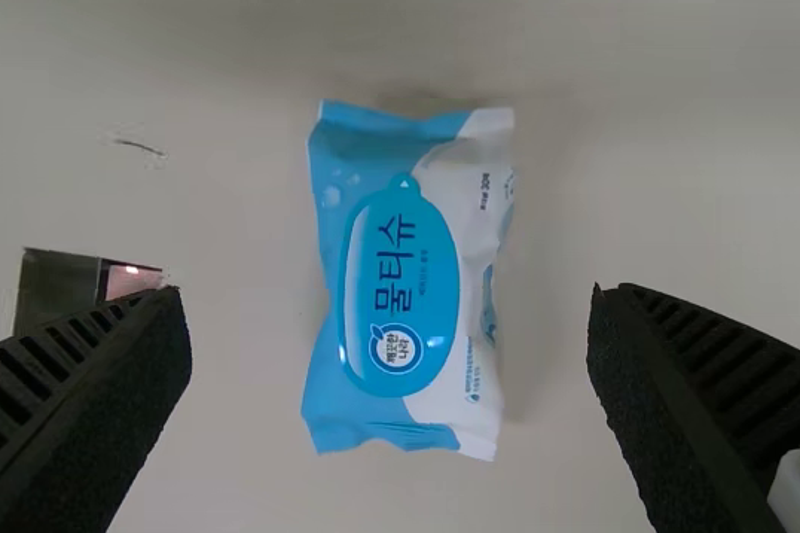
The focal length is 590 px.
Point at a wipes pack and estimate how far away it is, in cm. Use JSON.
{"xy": [411, 194], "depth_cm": 21.9}
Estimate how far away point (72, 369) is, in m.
0.09
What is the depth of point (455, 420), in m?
0.23
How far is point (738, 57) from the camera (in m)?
0.27
